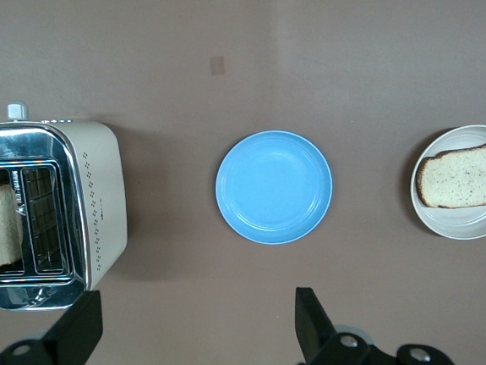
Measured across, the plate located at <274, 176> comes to 19.8 centimeters.
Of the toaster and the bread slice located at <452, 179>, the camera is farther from the bread slice.
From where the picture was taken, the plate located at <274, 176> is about 57.1 centimeters away.
